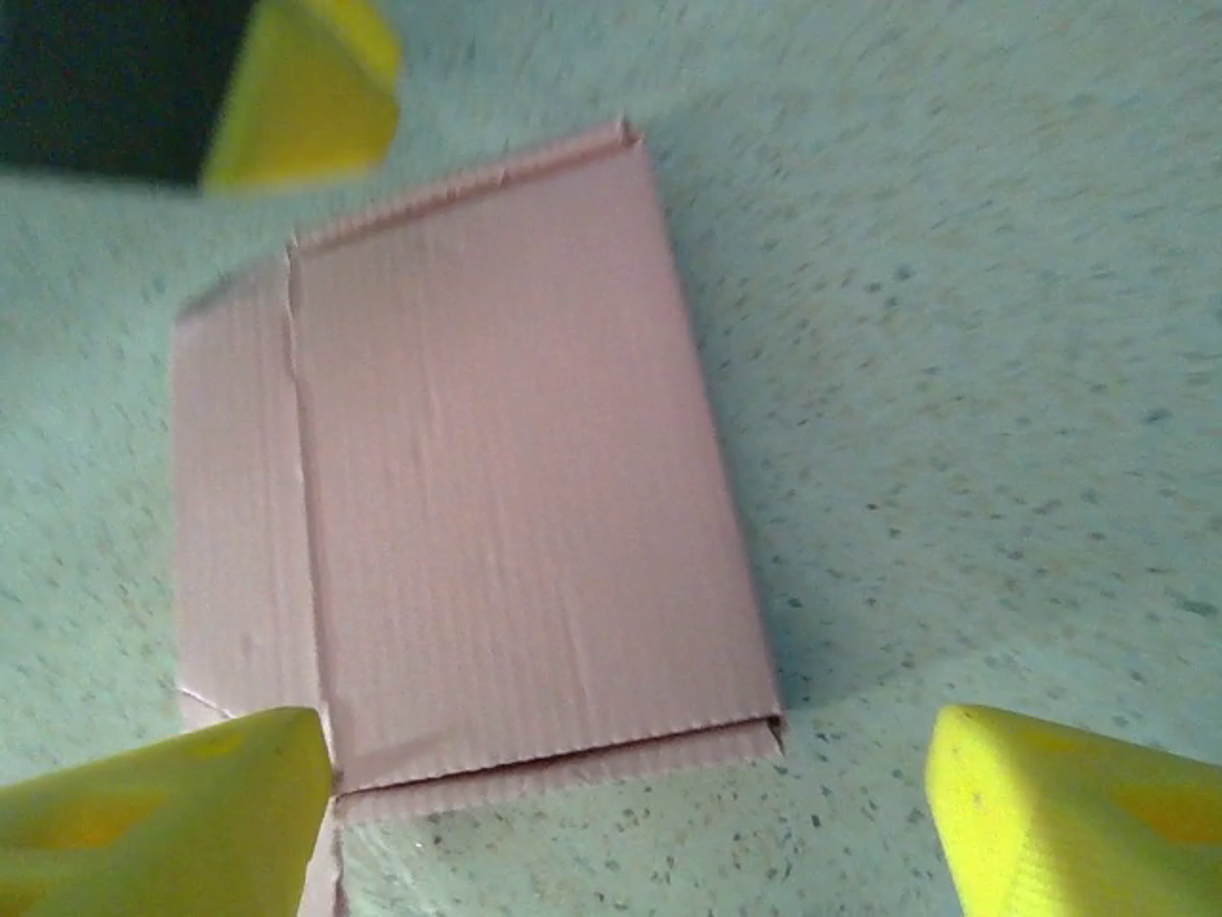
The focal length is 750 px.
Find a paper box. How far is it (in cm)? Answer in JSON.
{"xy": [461, 539], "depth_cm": 17.5}
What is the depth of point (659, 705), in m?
0.157
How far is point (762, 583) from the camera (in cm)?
19.7
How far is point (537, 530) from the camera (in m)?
0.172
